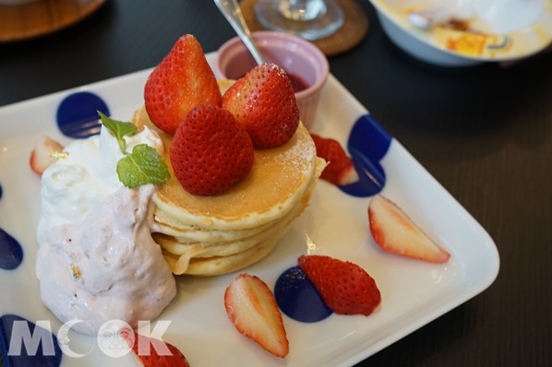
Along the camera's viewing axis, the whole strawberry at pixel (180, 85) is 38 centimetres out.
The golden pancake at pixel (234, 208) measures 10 centimetres across.
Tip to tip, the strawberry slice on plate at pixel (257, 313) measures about 5 centimetres.
